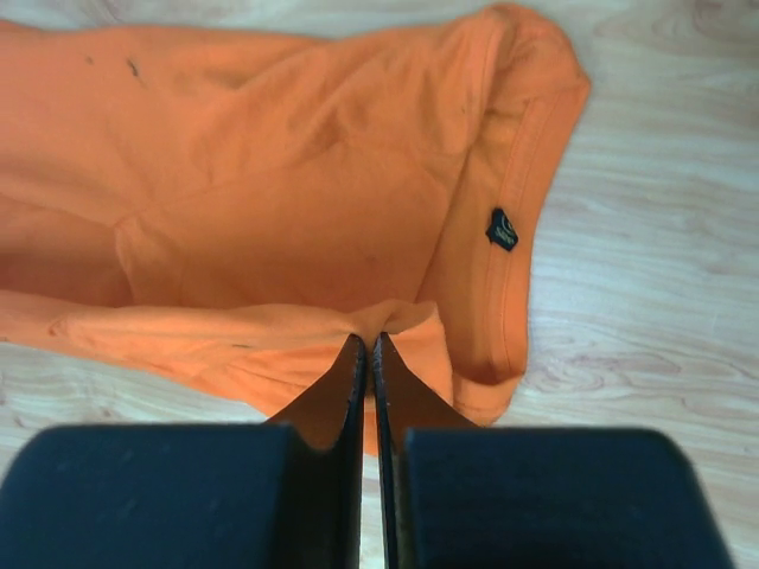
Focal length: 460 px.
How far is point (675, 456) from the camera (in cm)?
3.2
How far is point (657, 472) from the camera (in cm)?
3.1
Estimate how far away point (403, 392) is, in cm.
9.3
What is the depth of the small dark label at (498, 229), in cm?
23.0
